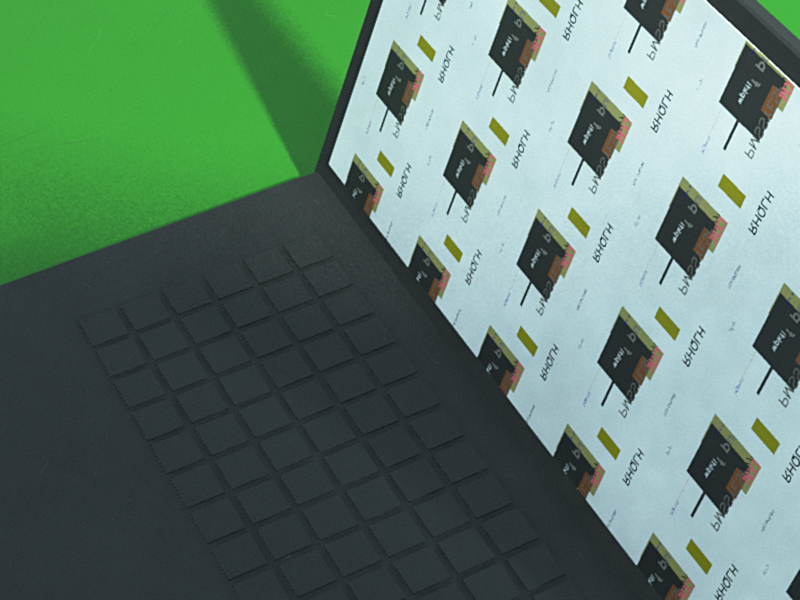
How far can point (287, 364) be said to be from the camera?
776 millimetres

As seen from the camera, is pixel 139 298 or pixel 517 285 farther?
pixel 139 298

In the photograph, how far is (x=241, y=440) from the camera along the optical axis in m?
0.748

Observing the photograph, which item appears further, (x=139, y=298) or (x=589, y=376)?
(x=139, y=298)

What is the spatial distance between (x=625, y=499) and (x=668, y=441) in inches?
1.37

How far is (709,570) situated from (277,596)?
6.20 inches

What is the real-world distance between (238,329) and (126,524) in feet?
0.353

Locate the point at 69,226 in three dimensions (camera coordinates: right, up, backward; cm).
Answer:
(-14.8, 3.3, -85.1)

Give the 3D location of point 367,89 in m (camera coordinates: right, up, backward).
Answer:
(-0.014, 0.091, -0.817)

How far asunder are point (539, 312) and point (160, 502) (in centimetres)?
16.3

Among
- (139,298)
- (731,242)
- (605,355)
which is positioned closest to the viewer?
(731,242)

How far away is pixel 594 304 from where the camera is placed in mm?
703

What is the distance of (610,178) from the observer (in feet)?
2.258

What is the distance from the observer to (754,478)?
25.23 inches

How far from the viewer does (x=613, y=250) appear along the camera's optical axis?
0.691 meters

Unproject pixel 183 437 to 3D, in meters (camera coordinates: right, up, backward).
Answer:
(-0.085, -0.054, -0.749)

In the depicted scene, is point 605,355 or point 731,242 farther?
point 605,355

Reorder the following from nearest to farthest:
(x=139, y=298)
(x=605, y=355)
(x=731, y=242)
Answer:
(x=731, y=242), (x=605, y=355), (x=139, y=298)

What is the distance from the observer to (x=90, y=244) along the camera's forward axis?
2.767 ft

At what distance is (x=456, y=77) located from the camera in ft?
2.499

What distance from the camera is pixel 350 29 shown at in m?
0.949

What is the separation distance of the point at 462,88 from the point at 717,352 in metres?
0.171

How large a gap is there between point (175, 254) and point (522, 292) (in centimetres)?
16.8
